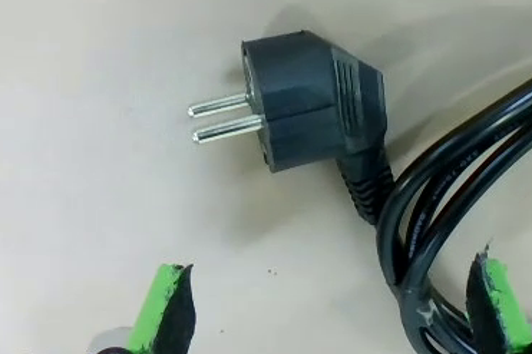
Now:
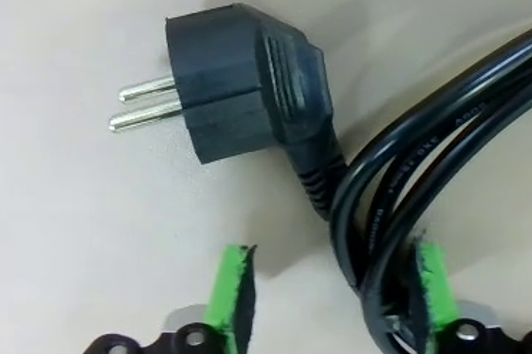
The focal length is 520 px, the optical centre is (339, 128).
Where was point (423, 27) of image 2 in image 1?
[458, 61]
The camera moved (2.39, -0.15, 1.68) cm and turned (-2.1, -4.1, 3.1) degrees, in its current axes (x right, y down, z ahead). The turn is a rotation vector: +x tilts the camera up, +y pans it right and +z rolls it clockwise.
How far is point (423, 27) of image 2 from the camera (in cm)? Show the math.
In image 1: (458, 61)
Lens distortion: small
Without the rotation = (458, 61) rotated by (2.1, 4.1, -3.1) degrees = (494, 33)
Shift in x = 494 - 423 = 71 px
Pixels from centre = 494 - 339 = 155 px
Depth = (focal length * move right - pixels from centre * move ahead) / shift = (520 * 2.39 - 155 * 1.68) / 71 = (1242.8 - 260.4) / 71 = 982.4 / 71 = 13.8 cm
